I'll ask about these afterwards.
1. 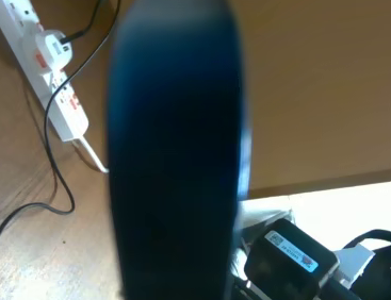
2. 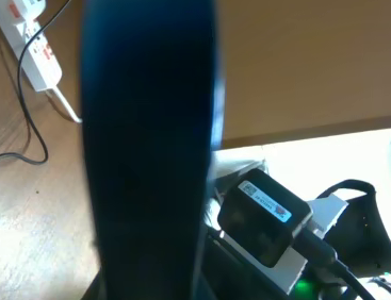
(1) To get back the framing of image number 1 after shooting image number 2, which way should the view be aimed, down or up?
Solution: up
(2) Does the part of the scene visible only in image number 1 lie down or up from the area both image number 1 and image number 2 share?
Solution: up
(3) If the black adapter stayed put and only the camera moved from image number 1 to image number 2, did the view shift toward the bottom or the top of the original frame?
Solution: the bottom
